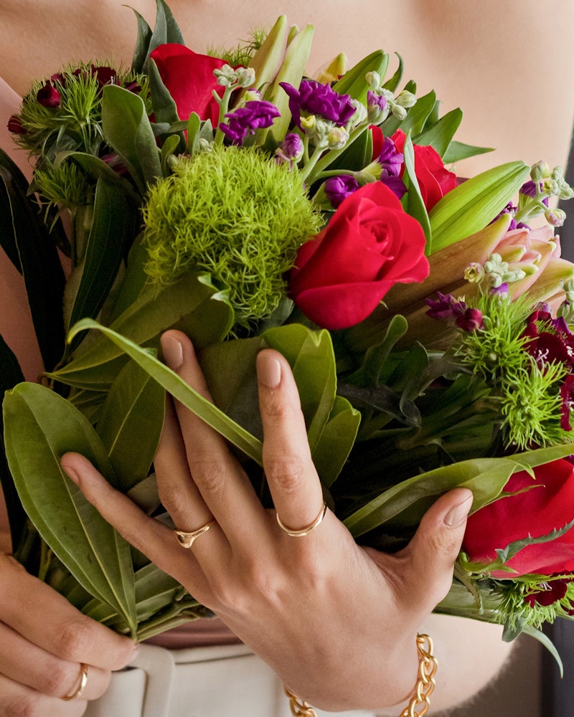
Measure the width of the gold ring near (306,528) from the image. Give it in cm. A rough figure will do. 2 centimeters
What does the spiky green bloom near (229,226) measure across? Give it in cm. A rough figure will do. 6 centimeters
How long is the dark red flower near (358,258), measured along its longest visible side? Give it in cm. A rough figure will do. 6 centimeters
For the log: distance between the gold ring near (306,528) and the spiky green bloom near (229,226)? Give it in cm. A rough figure will do. 15 centimeters
Can you tell how far the dark red flower near (358,258) is from the camera? Give it in cm. A rough figure will do. 41 centimeters
The green leaf near (180,391) — depth? Give it in cm. A rough figure will do. 42 centimeters
